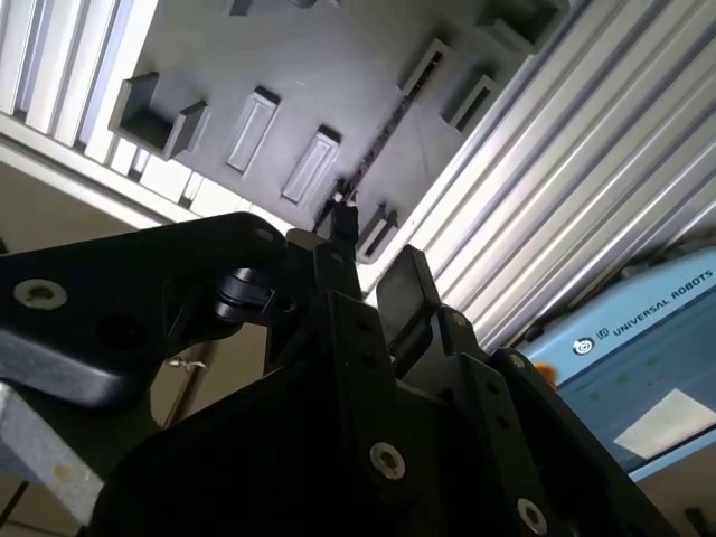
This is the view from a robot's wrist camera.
Out of the spot at pixel (402, 448) and the spot at pixel (205, 157), the one further from the camera is the spot at pixel (205, 157).
In the depth comparison of the pale blue control pendant at (638, 358) and the spot at pixel (158, 94), the closer one is the spot at pixel (158, 94).
Between the spot at pixel (655, 226) and the spot at pixel (347, 391), the one that comes first in depth is the spot at pixel (347, 391).
The z-distance from the camera to the spot at pixel (182, 432) is 6.3 centimetres.
Between the spot at pixel (655, 226) and the pale blue control pendant at (638, 358), the distance is 11.1 centimetres.
The vector from the spot at pixel (205, 157) to the spot at pixel (402, 448) has a length of 28.4 centimetres.
